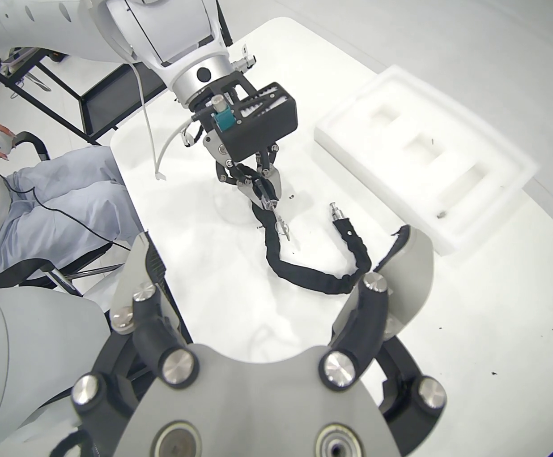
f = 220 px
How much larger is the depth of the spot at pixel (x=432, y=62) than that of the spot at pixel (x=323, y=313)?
Approx. 78.3cm
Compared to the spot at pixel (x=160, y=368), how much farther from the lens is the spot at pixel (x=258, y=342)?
Approx. 29.8cm
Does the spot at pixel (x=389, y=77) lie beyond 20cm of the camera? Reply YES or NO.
YES
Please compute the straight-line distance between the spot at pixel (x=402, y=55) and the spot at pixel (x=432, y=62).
Approx. 17.4cm
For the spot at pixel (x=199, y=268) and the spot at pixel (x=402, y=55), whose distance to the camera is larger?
The spot at pixel (x=402, y=55)
